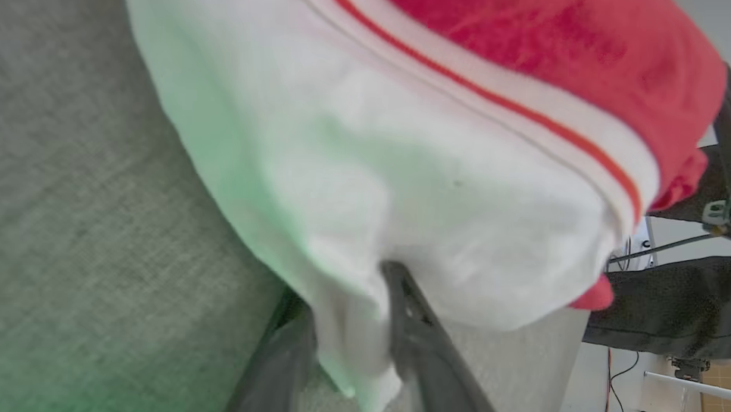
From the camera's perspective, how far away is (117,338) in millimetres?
69

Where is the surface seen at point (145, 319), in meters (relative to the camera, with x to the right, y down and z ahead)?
(-0.044, 0.023, 0.072)

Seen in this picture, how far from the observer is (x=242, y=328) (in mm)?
87

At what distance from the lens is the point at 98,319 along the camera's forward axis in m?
0.067

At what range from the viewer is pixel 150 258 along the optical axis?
7.3cm

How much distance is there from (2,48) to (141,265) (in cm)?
4.3

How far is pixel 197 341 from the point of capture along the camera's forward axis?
0.262 ft

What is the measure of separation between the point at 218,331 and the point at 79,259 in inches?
1.27

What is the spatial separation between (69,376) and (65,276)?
0.019 m

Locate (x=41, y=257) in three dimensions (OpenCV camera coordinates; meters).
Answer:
(-0.056, 0.009, 0.061)

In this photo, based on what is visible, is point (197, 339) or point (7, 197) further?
point (197, 339)

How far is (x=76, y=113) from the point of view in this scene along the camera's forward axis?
0.064 meters

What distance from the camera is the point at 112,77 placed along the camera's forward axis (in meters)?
0.068

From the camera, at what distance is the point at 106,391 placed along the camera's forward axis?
0.226 ft

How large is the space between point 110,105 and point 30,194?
2.1 centimetres

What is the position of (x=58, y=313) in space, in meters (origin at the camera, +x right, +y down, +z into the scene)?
(-0.054, 0.019, 0.062)

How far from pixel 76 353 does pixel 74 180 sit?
3.1 centimetres

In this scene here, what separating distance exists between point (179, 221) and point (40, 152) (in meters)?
0.026

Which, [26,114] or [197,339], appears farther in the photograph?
[197,339]

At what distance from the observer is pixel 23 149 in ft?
0.194
